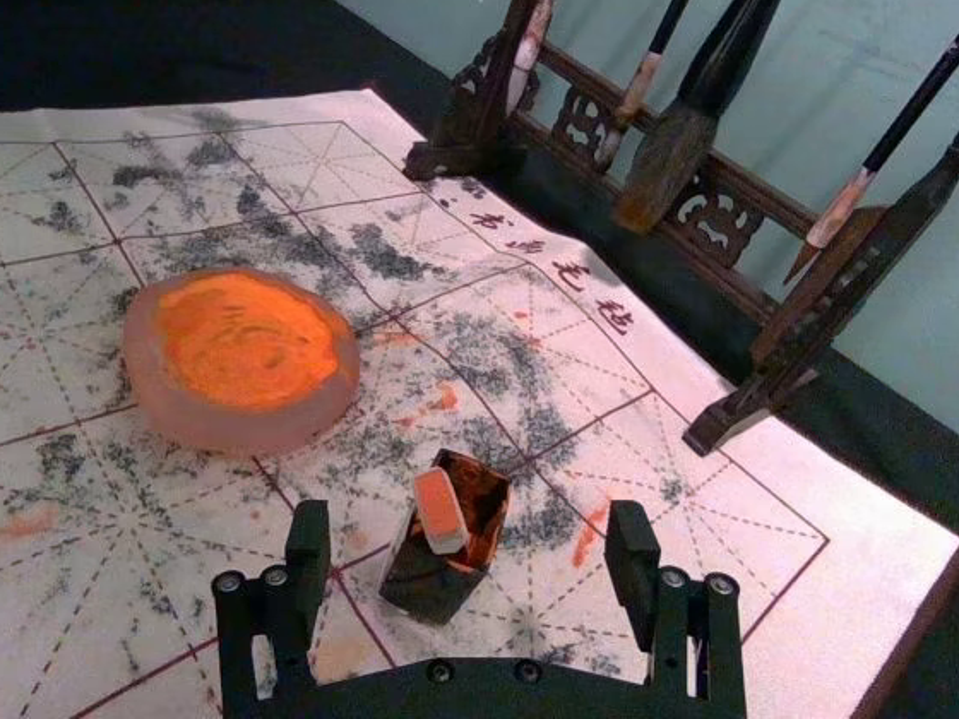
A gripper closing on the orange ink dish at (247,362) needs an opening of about 91mm.
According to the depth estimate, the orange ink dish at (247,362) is 273mm from the camera.
